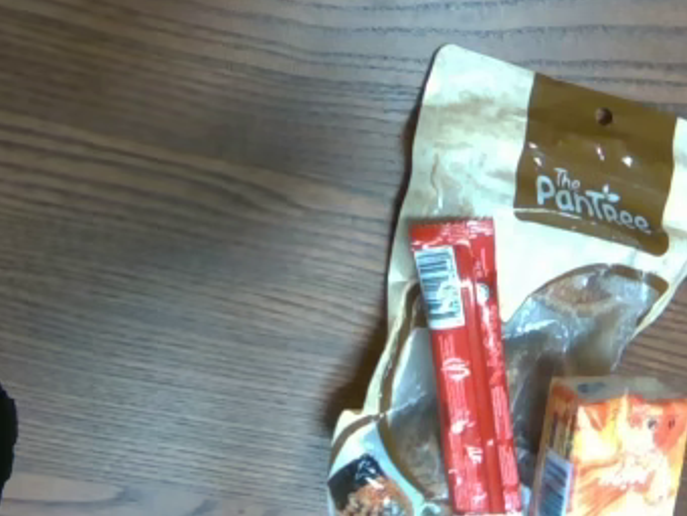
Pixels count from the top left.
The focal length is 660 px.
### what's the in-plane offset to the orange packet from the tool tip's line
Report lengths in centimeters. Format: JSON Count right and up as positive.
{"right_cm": 10.0, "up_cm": -12.6}

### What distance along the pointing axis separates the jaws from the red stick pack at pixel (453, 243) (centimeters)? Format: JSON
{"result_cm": 15.3}

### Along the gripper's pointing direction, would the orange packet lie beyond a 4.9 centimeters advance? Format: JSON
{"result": true}

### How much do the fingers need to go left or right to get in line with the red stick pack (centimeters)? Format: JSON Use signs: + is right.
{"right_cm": 4.0}

